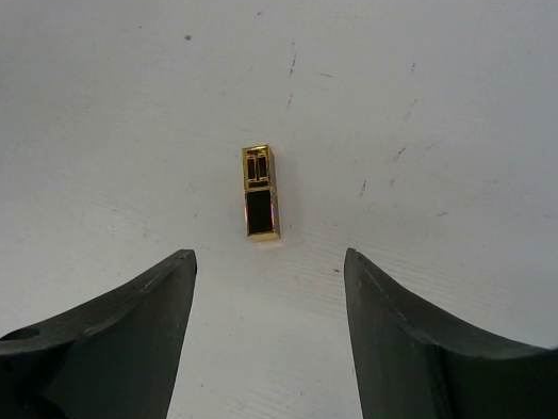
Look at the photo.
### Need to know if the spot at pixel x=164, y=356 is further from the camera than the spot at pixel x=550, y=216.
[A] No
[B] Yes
A

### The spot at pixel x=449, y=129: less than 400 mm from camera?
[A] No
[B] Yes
B

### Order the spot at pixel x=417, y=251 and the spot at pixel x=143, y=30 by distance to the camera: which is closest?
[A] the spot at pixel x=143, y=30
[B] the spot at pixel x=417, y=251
B

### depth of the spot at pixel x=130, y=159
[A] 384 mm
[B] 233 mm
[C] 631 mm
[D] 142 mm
A

